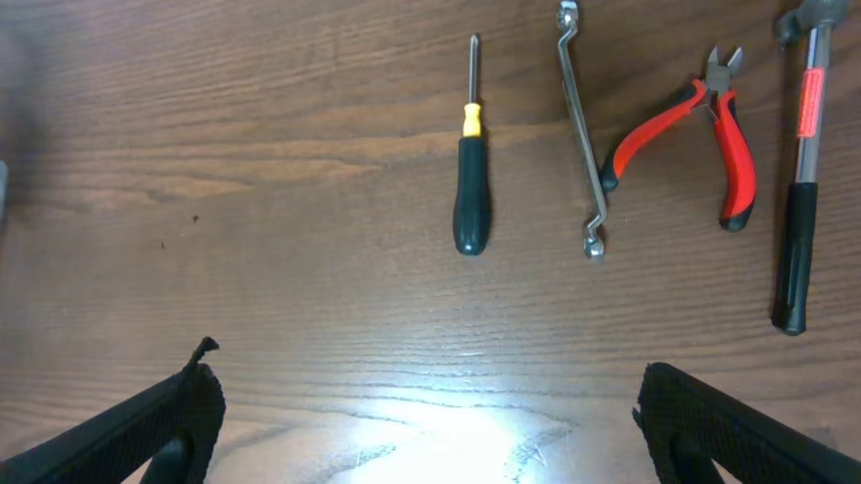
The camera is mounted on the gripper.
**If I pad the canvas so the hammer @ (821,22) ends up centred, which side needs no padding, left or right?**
left

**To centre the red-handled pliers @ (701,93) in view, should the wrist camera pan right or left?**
right

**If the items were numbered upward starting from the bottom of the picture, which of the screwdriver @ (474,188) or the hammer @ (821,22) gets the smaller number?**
the screwdriver

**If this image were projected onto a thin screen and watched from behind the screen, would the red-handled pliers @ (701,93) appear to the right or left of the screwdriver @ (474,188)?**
left

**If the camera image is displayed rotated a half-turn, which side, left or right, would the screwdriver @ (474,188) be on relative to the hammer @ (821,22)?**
right

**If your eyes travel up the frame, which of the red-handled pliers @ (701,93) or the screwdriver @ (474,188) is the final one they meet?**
the red-handled pliers

